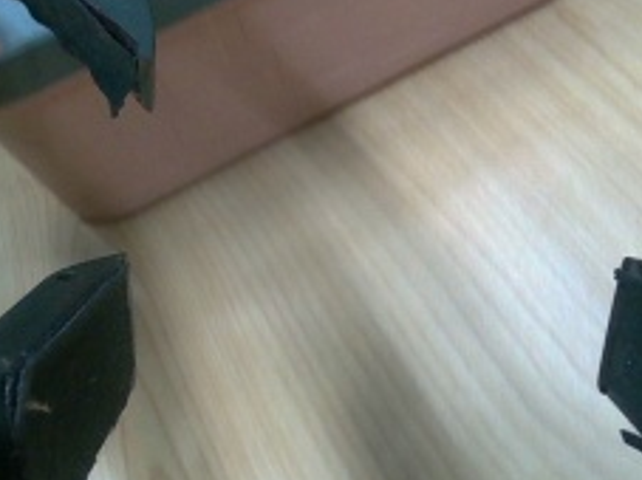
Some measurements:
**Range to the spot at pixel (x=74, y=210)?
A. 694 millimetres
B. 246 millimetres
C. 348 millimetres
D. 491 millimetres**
B

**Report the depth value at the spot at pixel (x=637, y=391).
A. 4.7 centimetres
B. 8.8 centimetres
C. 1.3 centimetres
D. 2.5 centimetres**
B

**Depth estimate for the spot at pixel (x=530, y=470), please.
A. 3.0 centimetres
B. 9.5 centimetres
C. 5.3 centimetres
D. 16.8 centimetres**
D

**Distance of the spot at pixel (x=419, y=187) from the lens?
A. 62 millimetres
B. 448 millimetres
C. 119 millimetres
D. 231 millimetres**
D

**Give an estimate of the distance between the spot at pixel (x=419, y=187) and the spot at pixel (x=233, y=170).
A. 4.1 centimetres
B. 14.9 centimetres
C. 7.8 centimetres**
C

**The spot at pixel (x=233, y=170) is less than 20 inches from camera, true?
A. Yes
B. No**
A

